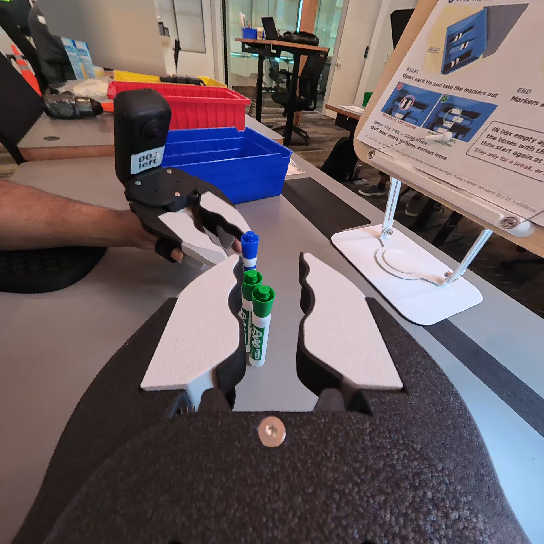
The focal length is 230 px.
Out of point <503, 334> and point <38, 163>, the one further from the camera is point <38, 163>.
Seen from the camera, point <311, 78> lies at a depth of one hundred eighteen inches.
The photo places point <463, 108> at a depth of ten inches.
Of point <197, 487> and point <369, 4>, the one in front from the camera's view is point <197, 487>.
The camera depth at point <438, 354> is eleven inches.
